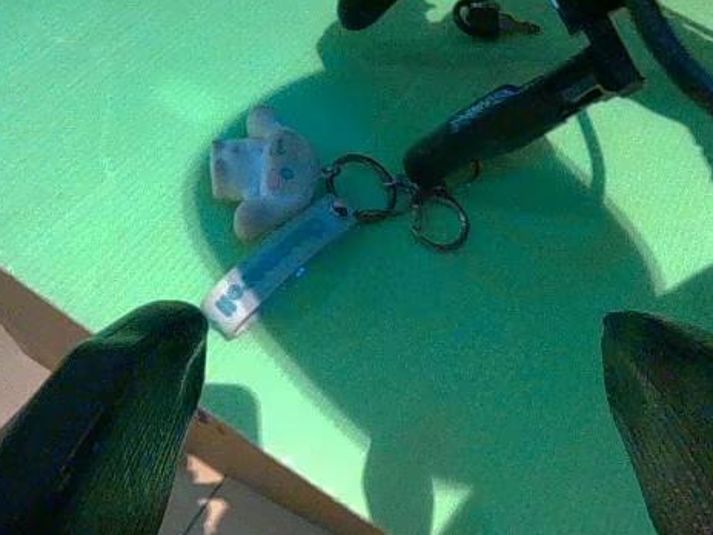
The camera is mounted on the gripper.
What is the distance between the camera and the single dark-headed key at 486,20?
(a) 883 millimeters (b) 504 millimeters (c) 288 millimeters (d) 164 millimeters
c
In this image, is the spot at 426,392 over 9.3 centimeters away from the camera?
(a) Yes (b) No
a
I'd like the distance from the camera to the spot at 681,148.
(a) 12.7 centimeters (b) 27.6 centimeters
b
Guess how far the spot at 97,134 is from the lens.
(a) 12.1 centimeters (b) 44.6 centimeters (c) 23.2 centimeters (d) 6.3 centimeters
c
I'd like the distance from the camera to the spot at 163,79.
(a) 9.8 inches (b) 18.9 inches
a
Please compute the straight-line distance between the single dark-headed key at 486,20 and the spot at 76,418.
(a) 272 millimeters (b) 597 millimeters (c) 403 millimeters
a
